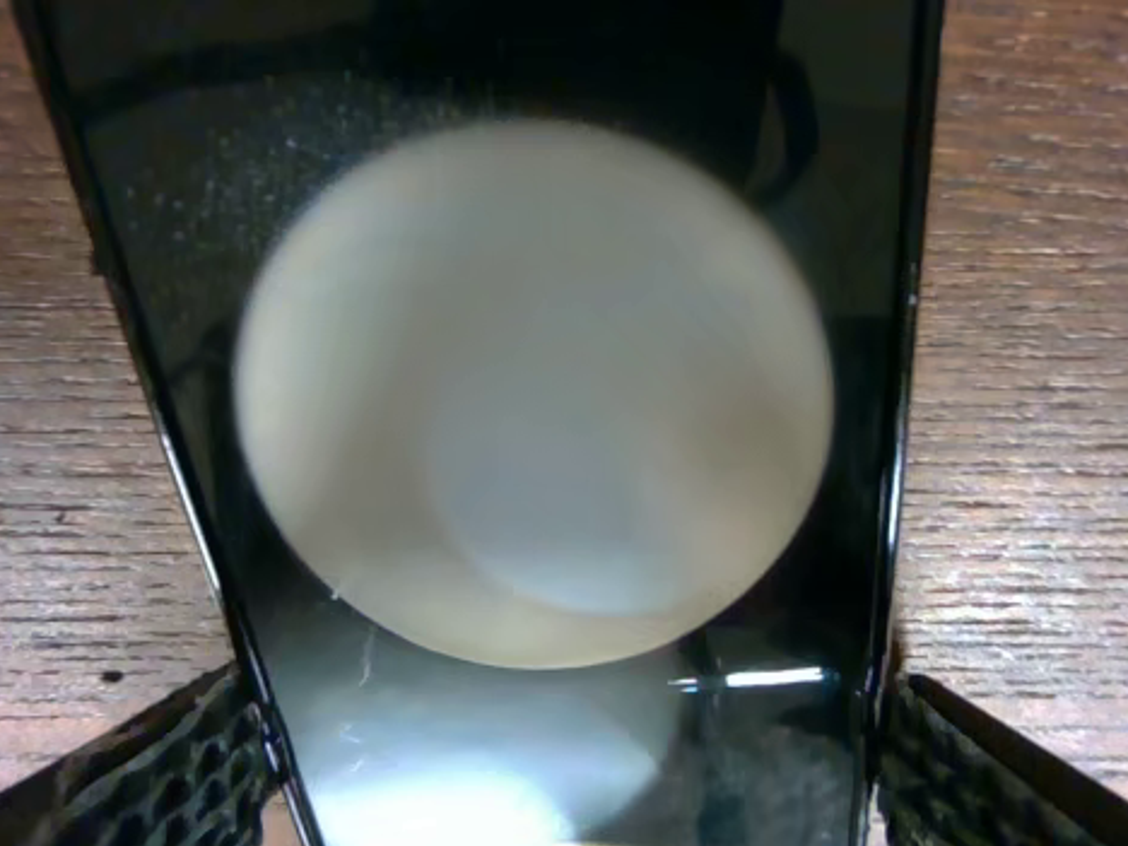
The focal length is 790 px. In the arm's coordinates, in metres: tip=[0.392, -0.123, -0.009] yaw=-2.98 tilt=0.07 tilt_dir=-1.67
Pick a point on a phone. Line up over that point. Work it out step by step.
Phone: at (673, 758)
Spot straight below the gripper: (585, 707)
Gap right in the image ≈ 0.012 m
Gap up in the image ≈ -0.008 m
Image right, in the arm's axes = (cos(yaw), sin(yaw)) = (cos(-2.98), sin(-2.98)) = (-0.987, -0.161)
Image up, in the arm's axes = (-sin(yaw), cos(yaw)) = (0.161, -0.987)
Move = gap right · image right + gap up · image up = 0.012 · (-0.987, -0.161) + (-0.008) · (0.161, -0.987) = (-0.013, 0.006) m
New position = tip + move = (0.392, -0.123) + (-0.013, 0.006) = (0.379, -0.117) m
Distance to move = √((-0.013)² + 0.006²) = 0.014 m
Lined up to begin with (within 0.02 m)? 0.014 < 0.02, so yes
